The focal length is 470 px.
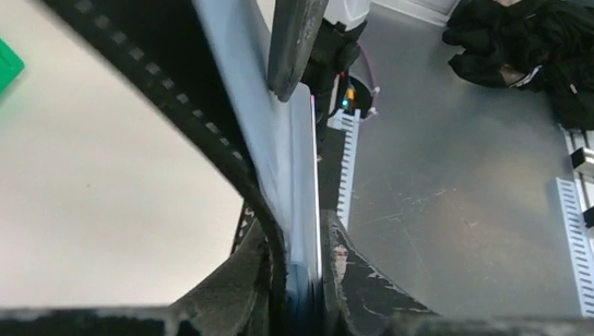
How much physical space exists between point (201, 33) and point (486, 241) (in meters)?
0.634

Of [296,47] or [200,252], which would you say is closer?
[296,47]

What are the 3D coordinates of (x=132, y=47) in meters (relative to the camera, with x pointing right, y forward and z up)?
(-0.023, 0.066, 0.017)

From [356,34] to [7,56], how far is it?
16.05 inches

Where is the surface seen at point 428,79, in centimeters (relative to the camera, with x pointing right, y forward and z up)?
(22.0, 78.3, 14.9)

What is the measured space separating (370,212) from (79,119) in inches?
14.78

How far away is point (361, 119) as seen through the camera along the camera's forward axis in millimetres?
692

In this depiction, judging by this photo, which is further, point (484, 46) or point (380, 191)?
point (484, 46)

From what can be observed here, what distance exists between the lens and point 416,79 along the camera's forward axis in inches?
30.50

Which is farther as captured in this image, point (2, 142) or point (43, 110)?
point (43, 110)

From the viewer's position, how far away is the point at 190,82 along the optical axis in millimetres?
74

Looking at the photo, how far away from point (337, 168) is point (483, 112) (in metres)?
0.308

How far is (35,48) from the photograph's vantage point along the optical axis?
601mm

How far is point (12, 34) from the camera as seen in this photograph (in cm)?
60.2

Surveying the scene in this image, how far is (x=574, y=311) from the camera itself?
61.6 cm

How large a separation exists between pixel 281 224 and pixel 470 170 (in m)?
0.660

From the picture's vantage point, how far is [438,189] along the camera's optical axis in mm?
662

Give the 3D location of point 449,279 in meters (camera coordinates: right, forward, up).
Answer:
(0.191, 0.589, -0.140)

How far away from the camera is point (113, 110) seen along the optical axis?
0.586 m

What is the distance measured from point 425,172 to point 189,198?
0.332 metres

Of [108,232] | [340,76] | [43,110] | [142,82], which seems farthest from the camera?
[340,76]

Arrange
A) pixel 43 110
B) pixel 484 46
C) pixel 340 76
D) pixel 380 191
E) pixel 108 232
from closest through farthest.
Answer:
pixel 108 232, pixel 43 110, pixel 380 191, pixel 340 76, pixel 484 46

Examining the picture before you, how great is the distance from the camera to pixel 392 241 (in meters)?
0.595
